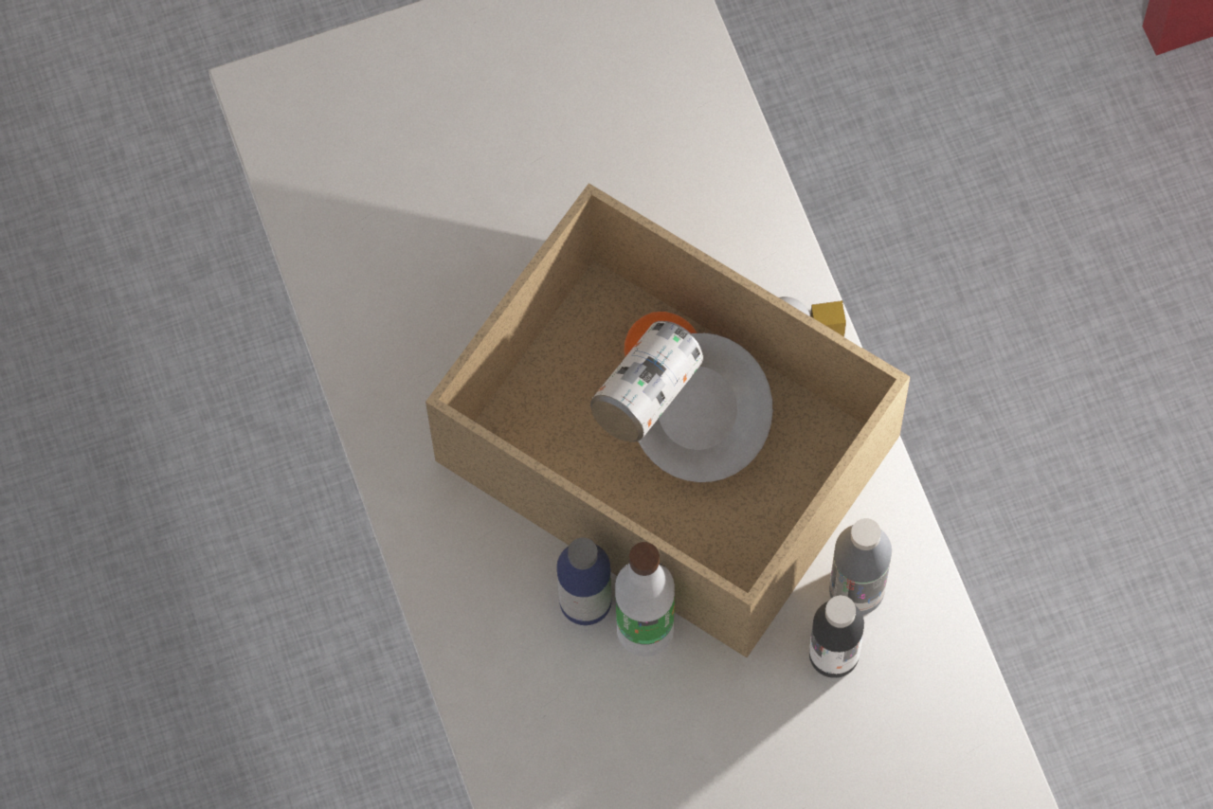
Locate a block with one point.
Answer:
(830, 315)

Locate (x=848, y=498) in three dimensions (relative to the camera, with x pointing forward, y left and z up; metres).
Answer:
(3.655, -0.255, -0.099)

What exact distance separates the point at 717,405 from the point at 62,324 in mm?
1269

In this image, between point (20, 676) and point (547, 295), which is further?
point (20, 676)

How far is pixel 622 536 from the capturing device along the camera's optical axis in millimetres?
3548

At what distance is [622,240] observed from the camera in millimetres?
3711

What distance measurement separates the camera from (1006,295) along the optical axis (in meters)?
4.631

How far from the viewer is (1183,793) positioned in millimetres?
4370

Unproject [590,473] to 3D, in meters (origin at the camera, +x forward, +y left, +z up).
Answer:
(3.716, 0.017, -0.074)

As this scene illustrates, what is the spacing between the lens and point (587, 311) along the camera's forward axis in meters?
3.788

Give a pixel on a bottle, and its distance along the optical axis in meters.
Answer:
(861,565), 3.529 meters

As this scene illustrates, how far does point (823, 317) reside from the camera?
3.741 m

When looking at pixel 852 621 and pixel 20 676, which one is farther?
pixel 20 676

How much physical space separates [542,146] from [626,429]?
43.6 cm

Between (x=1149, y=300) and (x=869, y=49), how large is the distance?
1.725 ft

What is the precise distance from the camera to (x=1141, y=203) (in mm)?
4679

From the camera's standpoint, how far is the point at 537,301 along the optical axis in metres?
3.701

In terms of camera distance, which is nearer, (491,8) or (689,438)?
(689,438)

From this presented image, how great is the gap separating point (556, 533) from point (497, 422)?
147 mm
